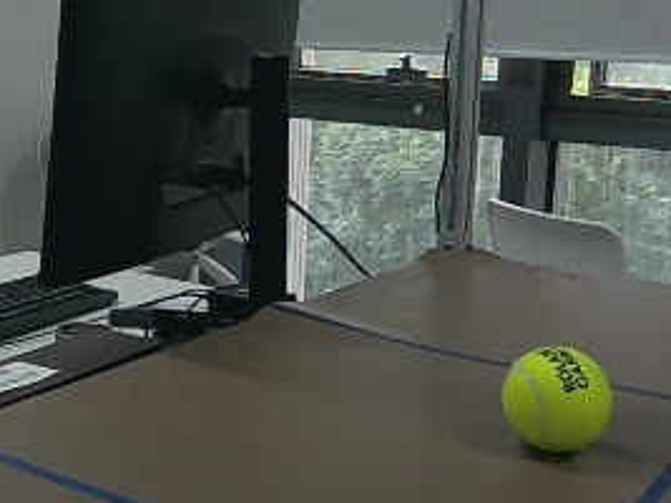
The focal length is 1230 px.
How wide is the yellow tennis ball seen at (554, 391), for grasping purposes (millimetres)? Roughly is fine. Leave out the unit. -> 68
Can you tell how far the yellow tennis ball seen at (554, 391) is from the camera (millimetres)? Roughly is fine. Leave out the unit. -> 774
